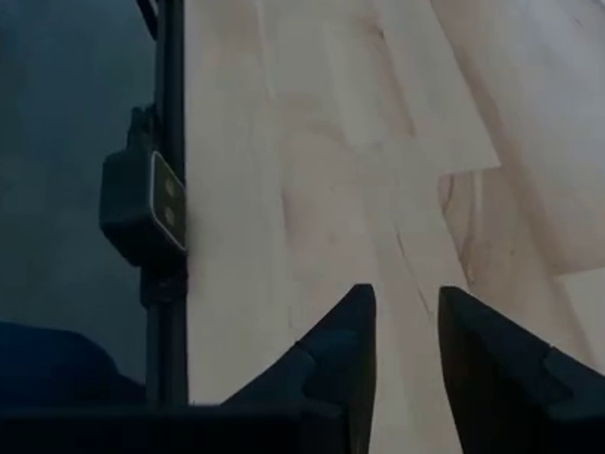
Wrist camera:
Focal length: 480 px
How far apart, point to point, are the spot at pixel (305, 118) and the clamp at (159, 201)? A rough figure will do.
=> 122 mm
How far apart, point to point, are the spot at pixel (219, 255) and the spot at pixel (483, 292)? A rough figure will do.
=> 148 mm
How far apart, point to point, are the spot at pixel (272, 289) and the spot at pixel (468, 282)? A rough figure will do.
=> 107 mm
How far apart, point to point, are the spot at pixel (486, 5) and the spot at pixel (411, 453)? A rough figure will do.
=> 338 mm
